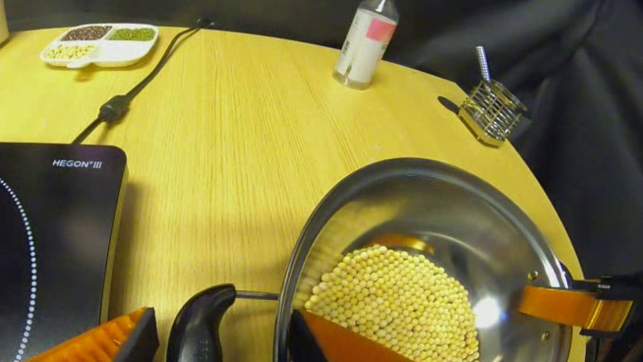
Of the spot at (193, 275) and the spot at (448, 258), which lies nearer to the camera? the spot at (193, 275)
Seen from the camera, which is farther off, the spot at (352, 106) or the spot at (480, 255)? the spot at (352, 106)
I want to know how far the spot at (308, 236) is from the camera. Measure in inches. approx. 5.2 in
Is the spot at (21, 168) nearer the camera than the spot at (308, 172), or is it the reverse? the spot at (21, 168)
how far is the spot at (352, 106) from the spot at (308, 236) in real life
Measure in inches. approx. 12.2 in
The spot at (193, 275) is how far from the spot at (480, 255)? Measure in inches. approx. 9.0 in
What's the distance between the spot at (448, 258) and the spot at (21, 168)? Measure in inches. approx. 12.5 in
